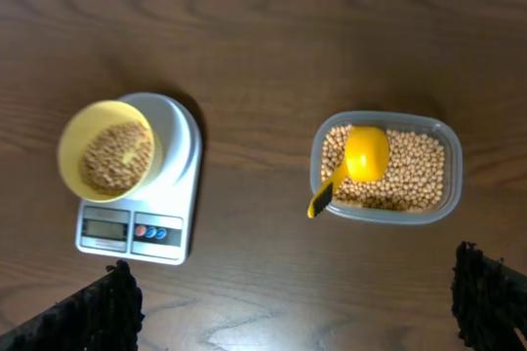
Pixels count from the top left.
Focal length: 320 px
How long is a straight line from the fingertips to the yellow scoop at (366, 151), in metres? approx. 0.259 metres
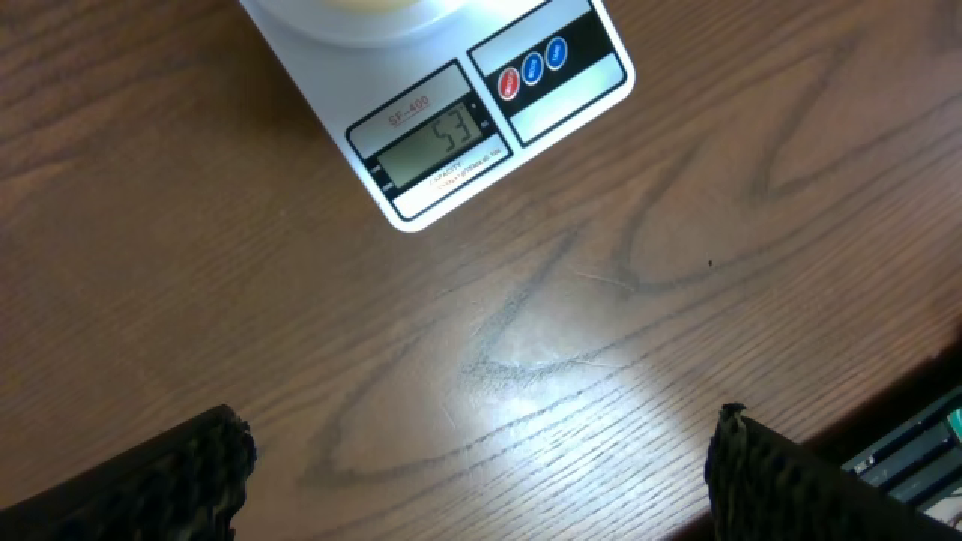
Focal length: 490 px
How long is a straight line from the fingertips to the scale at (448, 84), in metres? approx. 0.195 metres
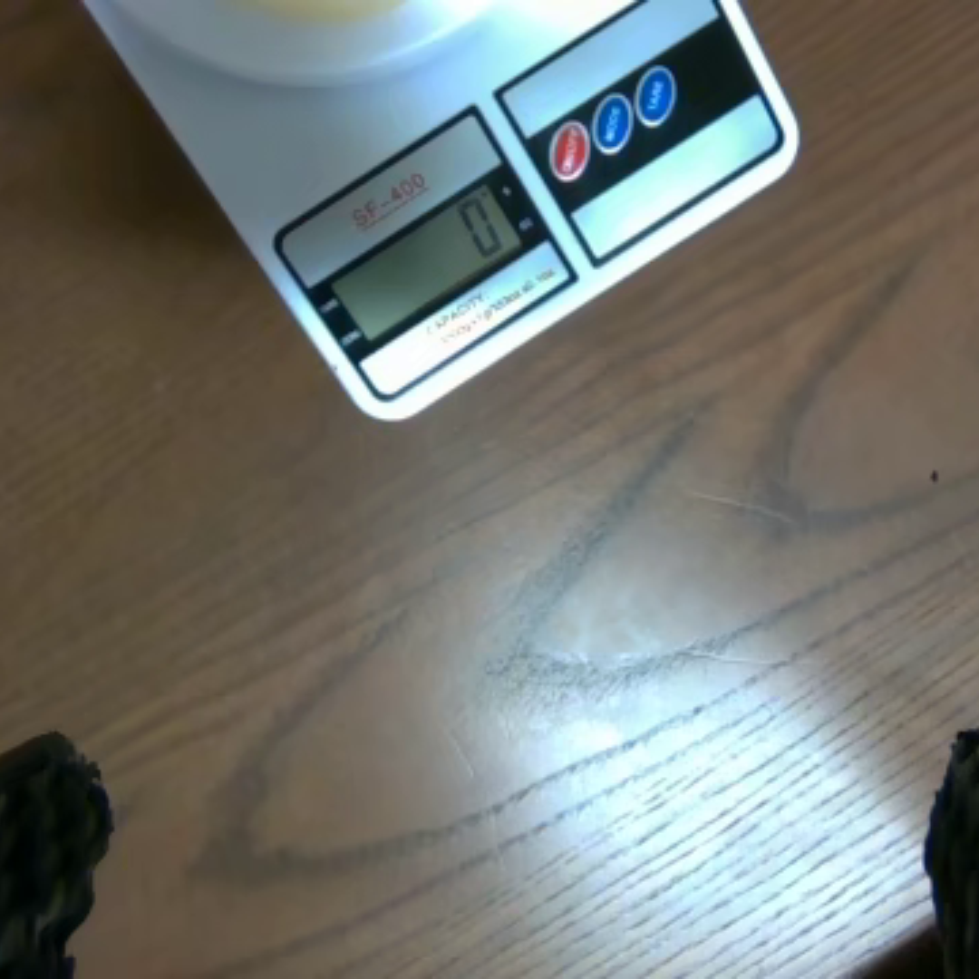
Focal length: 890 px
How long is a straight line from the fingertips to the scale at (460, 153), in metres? approx. 0.195 metres
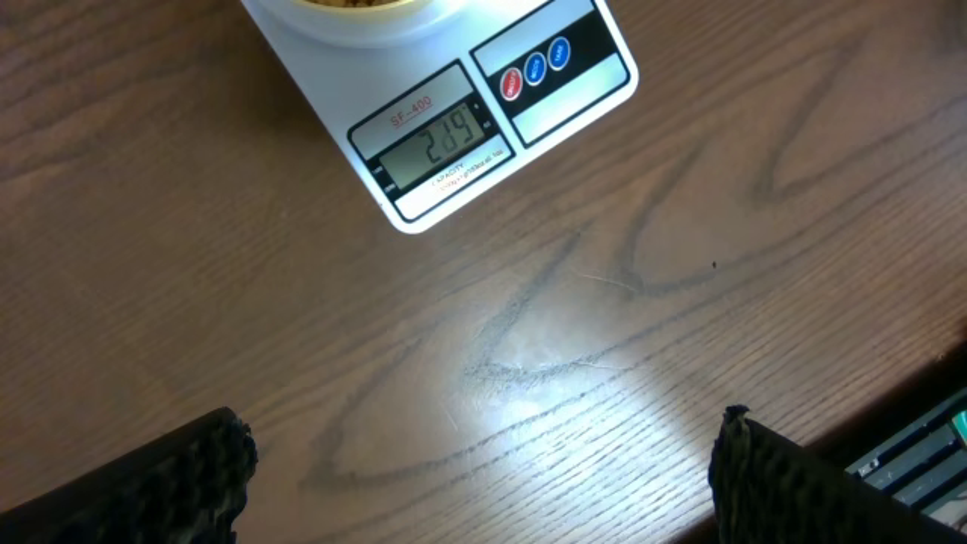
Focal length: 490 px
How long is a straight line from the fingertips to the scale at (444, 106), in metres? approx. 0.190 metres
